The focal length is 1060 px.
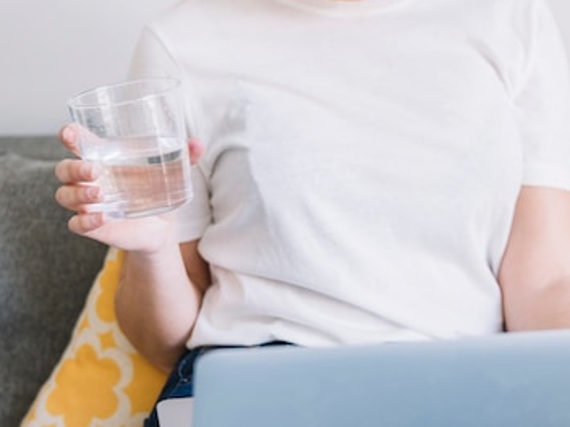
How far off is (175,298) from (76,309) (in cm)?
39

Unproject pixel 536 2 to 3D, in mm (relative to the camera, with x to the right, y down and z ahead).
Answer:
(310, -260, 1313)

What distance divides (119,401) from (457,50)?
62cm

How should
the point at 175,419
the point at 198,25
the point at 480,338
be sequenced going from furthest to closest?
the point at 198,25, the point at 175,419, the point at 480,338

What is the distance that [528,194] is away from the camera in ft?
4.18

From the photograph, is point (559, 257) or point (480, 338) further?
point (559, 257)

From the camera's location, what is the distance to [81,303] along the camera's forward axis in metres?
1.56

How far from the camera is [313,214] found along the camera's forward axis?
1.19 metres

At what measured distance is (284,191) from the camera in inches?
47.2

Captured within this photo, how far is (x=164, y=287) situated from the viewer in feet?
3.93

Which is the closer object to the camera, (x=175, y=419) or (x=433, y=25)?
(x=175, y=419)

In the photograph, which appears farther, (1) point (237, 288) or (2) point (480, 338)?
(1) point (237, 288)

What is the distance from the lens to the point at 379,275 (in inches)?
47.3

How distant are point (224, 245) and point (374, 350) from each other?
495 mm

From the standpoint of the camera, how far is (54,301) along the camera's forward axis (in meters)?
1.56

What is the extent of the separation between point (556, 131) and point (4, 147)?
95 centimetres

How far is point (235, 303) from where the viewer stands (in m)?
1.22

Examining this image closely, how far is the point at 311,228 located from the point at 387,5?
291 millimetres

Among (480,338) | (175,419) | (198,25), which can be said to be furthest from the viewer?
(198,25)

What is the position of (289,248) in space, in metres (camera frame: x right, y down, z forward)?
(0.00, 0.04, 1.19)

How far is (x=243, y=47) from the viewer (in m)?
1.25

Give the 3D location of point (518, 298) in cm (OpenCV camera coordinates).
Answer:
(27, 10, 124)

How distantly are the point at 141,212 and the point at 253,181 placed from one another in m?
0.25
